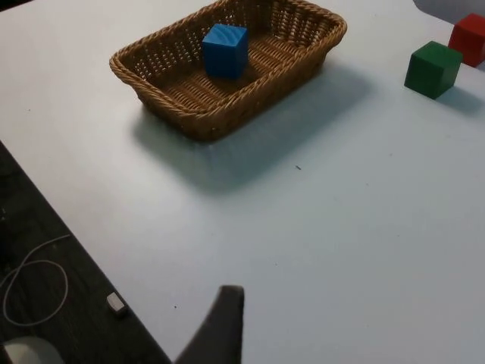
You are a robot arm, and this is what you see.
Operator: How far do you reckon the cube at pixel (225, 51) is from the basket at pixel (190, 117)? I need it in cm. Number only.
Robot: 15.6
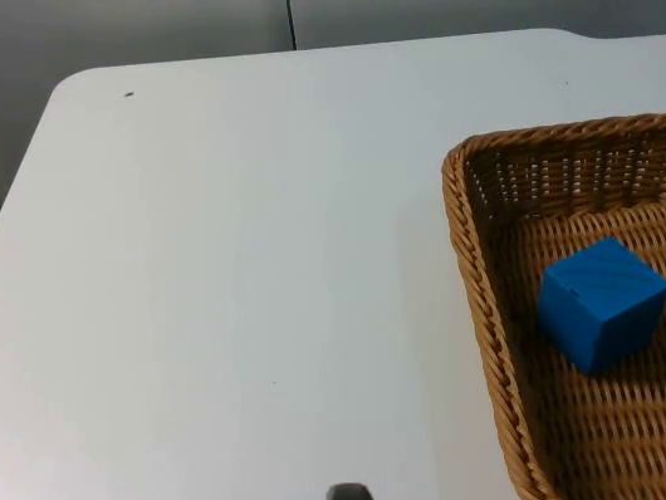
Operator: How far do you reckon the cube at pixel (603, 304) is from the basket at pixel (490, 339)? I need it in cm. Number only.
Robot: 6.8
